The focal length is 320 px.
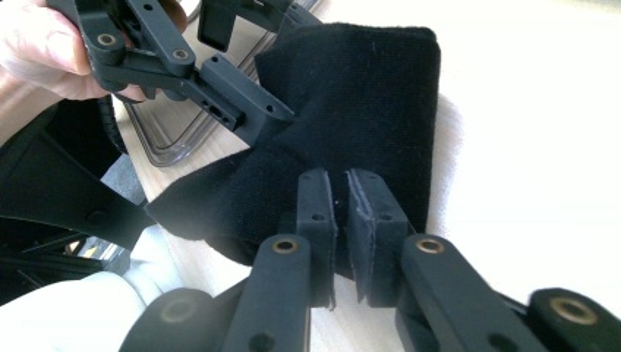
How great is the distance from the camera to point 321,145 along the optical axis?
0.095m

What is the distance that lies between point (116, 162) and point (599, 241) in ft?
5.485

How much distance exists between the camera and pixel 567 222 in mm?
94

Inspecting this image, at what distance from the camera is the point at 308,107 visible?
0.314 ft

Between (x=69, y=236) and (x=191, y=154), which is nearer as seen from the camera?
(x=191, y=154)

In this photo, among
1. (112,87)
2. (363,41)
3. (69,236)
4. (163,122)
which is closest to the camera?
(363,41)

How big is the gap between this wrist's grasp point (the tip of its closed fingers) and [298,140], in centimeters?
2.6

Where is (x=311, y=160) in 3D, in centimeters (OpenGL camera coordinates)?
(0.0, 0.4, -9.6)

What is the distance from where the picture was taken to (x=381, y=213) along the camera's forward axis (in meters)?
0.069

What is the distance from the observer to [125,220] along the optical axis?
44.6 centimetres

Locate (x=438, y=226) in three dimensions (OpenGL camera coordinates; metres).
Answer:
(0.045, -0.018, -0.112)

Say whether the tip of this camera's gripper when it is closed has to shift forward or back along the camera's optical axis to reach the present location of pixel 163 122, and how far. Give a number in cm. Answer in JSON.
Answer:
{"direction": "forward", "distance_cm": 12.5}

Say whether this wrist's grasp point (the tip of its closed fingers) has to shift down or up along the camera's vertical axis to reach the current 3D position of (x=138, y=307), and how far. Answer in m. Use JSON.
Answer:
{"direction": "down", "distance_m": 0.102}

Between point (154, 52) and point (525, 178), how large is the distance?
0.132 meters

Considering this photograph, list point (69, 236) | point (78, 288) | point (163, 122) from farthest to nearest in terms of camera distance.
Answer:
point (69, 236)
point (78, 288)
point (163, 122)

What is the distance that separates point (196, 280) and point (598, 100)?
18.1cm

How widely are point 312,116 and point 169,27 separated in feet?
0.202

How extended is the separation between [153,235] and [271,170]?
10.42 inches

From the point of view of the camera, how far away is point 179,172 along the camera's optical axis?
0.676 ft

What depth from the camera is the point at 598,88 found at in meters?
0.103

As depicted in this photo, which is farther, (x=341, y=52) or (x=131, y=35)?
(x=131, y=35)

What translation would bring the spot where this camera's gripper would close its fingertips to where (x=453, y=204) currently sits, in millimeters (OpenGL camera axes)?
(42, -4, -1)

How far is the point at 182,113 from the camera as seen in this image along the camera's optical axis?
0.746ft

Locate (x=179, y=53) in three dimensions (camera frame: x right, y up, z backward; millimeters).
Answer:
(-41, 39, -101)

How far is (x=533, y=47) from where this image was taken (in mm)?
119

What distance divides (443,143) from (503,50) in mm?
44
